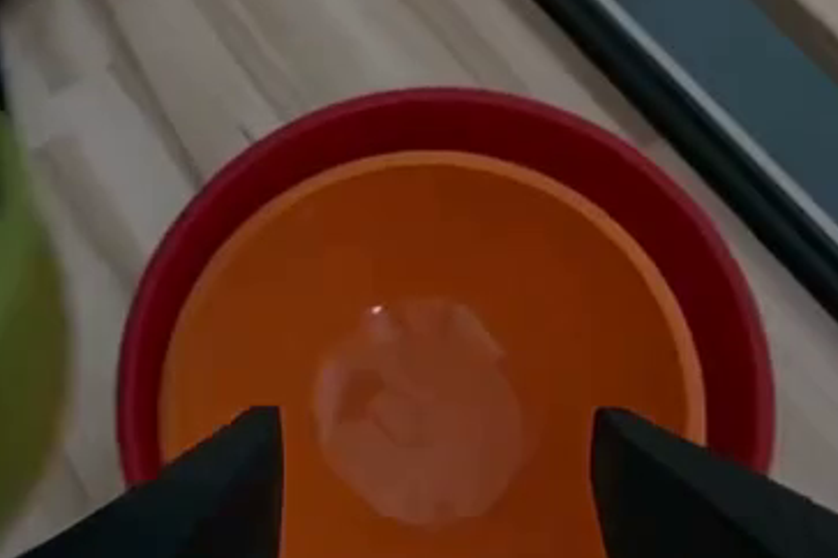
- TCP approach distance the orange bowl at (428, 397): 24.1 cm.
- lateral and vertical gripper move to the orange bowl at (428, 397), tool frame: 2.2 cm to the right / 11.9 cm down.
